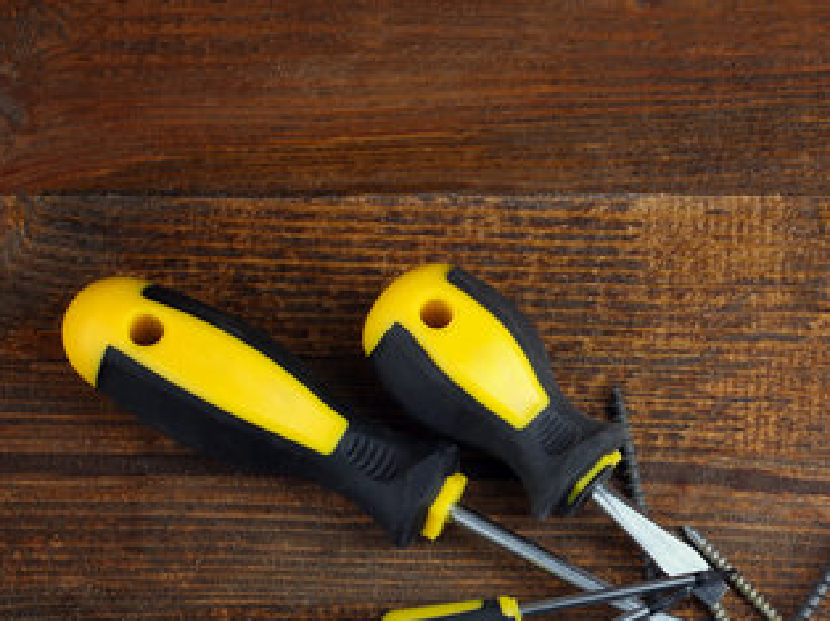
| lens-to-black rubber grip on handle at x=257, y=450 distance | 43.6 centimeters |
